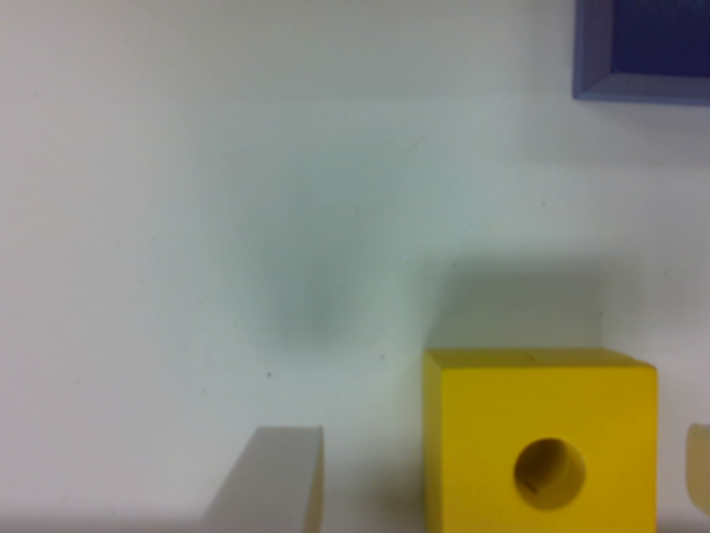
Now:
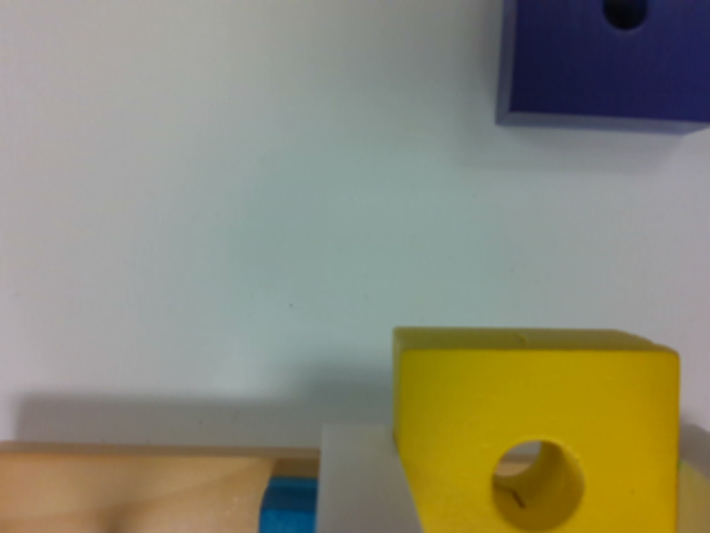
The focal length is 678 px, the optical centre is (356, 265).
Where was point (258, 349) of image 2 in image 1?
[221, 443]
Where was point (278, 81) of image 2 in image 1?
[244, 36]
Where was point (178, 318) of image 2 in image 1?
[98, 399]
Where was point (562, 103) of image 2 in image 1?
[692, 57]
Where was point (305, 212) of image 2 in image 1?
[288, 234]
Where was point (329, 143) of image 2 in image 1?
[323, 129]
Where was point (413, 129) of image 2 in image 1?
[450, 107]
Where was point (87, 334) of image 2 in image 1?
out of view
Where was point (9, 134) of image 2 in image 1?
out of view
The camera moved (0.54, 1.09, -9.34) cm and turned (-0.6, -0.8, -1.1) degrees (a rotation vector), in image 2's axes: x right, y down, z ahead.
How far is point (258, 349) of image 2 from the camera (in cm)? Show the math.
In image 1: (221, 443)
Lens distortion: small
Without the rotation = (221, 443) rotated by (0.6, 0.8, 1.1) degrees = (228, 432)
Shift in y = 432 - 349 = 83 px
Pixels from centre = 432 - 265 = 167 px
Depth = (focal length * move down - pixels from centre * move ahead) / shift = (678 * 1.09 - 167 * (-9.34)) / 83 = (739.02 - (-1559.78)) / 83 = 2298.8 / 83 = 27.7 cm
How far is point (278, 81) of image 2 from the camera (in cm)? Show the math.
In image 1: (244, 36)
Lens distortion: small
Without the rotation = (244, 36) rotated by (0.6, 0.8, 1.1) degrees = (258, 27)
Shift in y = 27 - 81 = -54 px
Pixels from centre = 27 - 265 = -238 px
Depth = (focal length * move down - pixels from centre * move ahead) / shift = (678 * 1.09 - (-238) * (-9.34)) / (-54) = (739.02 - 2222.92) / (-54) = -1483.9 / (-54) = 27.5 cm
